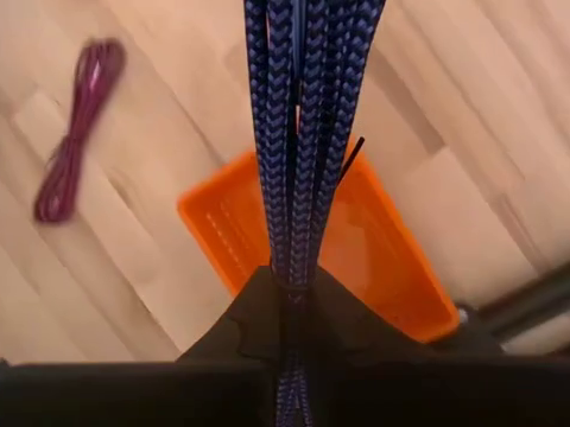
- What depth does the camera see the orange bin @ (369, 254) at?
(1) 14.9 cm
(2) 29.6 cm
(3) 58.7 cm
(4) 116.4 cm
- 2
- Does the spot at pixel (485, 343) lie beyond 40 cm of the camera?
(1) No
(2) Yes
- 1
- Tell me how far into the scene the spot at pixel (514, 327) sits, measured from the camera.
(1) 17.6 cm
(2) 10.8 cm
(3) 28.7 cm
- 3
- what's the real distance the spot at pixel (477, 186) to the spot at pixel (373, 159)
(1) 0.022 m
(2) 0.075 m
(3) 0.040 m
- 2
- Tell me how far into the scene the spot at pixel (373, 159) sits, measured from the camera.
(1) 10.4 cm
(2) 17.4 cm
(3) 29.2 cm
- 3
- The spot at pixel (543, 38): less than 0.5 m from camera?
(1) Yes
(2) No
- 1
